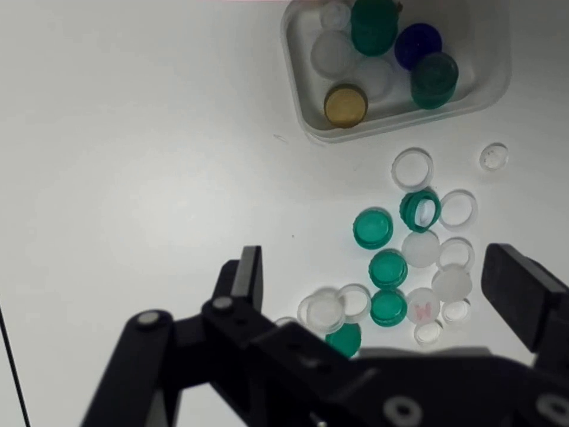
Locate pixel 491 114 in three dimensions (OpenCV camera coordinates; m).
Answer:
(0.202, -0.096, 0.390)

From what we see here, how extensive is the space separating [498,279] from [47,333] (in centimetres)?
42.9

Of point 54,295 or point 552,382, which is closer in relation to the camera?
point 552,382

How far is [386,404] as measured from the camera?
2.80 inches

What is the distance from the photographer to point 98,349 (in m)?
0.427

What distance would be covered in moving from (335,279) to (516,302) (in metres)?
0.293

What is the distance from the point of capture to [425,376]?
82 millimetres

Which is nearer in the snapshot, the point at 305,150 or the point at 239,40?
the point at 239,40

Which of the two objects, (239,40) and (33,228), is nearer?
(239,40)

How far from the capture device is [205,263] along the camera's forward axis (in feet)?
1.346

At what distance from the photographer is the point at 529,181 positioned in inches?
16.21

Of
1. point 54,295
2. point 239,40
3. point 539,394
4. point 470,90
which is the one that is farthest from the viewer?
point 54,295

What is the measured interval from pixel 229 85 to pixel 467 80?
0.732ft

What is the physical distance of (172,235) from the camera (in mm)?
400

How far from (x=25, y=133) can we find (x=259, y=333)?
0.360 meters

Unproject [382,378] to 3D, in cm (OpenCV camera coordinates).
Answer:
(1.9, 3.2, 7.9)

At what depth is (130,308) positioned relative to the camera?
417 mm

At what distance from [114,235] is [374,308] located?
0.904 feet

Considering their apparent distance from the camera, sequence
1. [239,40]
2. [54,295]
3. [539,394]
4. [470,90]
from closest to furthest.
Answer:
[539,394] < [239,40] < [470,90] < [54,295]

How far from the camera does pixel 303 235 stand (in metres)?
0.410

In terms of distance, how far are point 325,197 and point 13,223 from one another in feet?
0.965

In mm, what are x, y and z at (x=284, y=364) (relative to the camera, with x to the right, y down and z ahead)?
(0, 32, 85)

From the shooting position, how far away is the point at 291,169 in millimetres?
391
